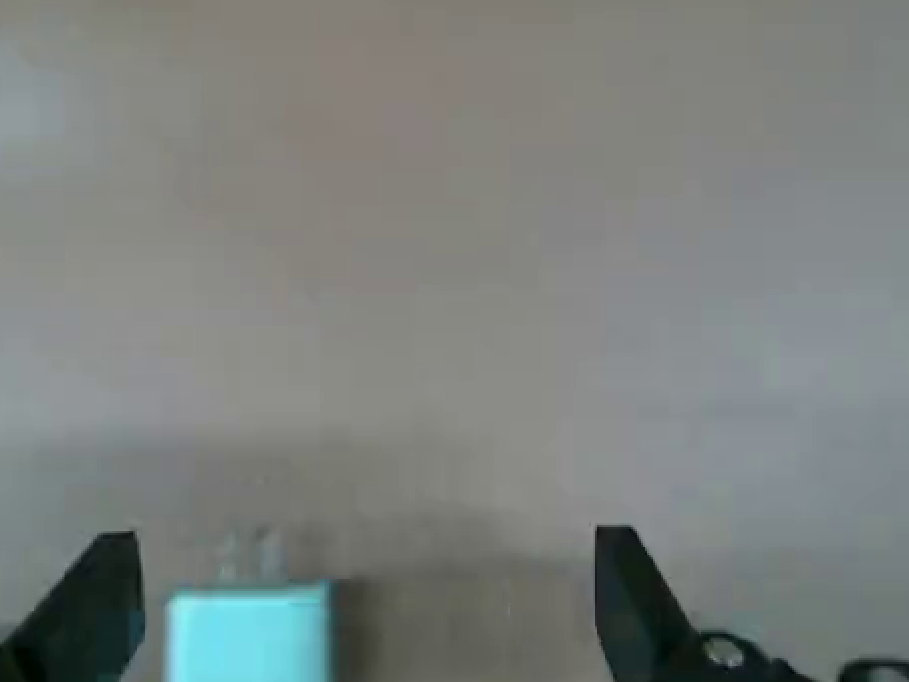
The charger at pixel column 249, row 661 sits 0.078 m from the gripper's fingertips.
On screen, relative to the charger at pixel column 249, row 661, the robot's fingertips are higher.
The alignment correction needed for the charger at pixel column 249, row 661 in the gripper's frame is 0.036 m left and 0.056 m down.
